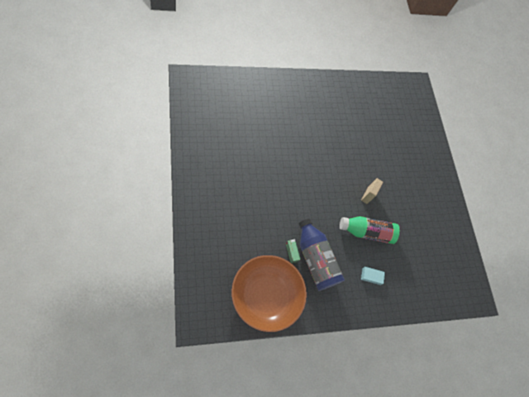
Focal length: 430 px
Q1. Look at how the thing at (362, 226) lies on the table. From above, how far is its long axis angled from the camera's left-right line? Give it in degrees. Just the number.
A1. 8

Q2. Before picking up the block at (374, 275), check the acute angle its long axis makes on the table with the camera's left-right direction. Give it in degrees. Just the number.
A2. 13

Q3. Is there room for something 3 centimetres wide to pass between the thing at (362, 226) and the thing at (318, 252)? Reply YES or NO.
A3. YES

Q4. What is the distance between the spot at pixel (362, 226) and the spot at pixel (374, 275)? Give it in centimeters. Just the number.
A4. 12

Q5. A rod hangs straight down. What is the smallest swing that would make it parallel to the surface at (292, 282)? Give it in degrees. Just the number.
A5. 43

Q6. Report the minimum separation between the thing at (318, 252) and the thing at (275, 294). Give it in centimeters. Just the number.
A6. 3

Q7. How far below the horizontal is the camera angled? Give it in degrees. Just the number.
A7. 66

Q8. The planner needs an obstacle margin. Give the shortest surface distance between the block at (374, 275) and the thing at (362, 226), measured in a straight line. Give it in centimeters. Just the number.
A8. 7

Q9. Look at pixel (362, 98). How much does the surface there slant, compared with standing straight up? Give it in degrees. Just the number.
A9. 90

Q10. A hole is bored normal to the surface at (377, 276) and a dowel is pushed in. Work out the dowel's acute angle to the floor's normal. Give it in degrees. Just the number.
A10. 1

